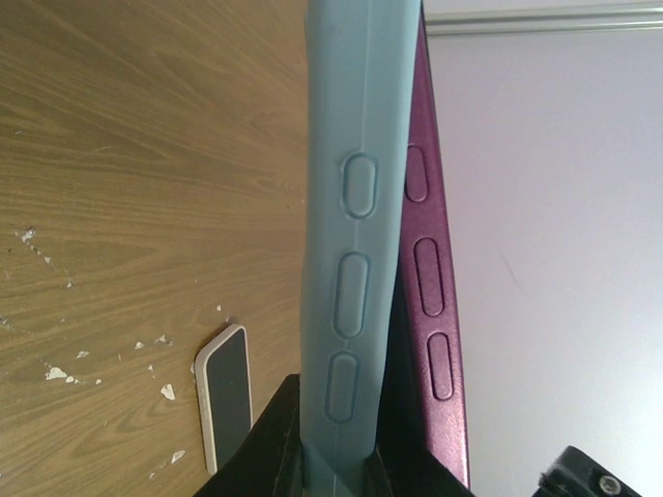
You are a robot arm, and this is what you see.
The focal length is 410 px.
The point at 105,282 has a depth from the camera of 26.9cm.
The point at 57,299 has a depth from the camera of 23.7cm.
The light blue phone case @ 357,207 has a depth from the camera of 4.8cm.
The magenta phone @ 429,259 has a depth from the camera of 6.3cm.
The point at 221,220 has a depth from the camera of 38.8cm.
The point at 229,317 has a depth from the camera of 42.5cm.
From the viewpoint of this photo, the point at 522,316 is 69.2cm away.
